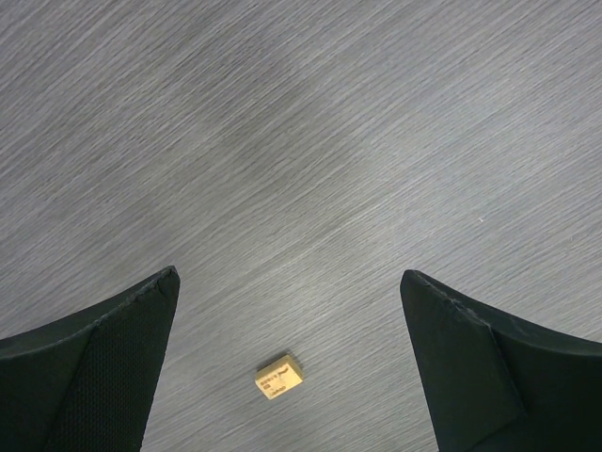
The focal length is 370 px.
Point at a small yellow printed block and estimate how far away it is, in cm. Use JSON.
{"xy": [283, 374], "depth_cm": 28.7}
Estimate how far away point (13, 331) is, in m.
0.293
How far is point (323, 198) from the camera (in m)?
0.259
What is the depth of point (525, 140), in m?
0.246
